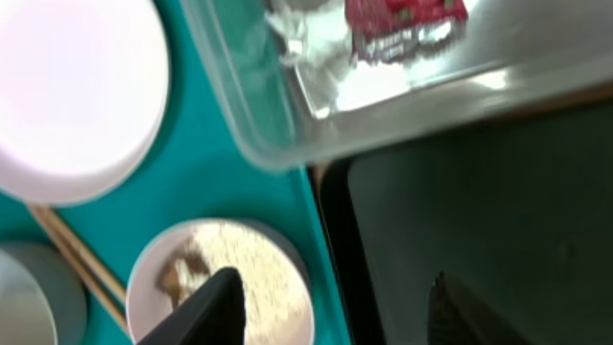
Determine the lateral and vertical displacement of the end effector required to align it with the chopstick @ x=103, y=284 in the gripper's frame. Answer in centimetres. You'd move 17.3 centimeters left and 19.4 centimeters down.
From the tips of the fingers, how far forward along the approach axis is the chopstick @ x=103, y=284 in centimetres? Something like 20.5 centimeters.
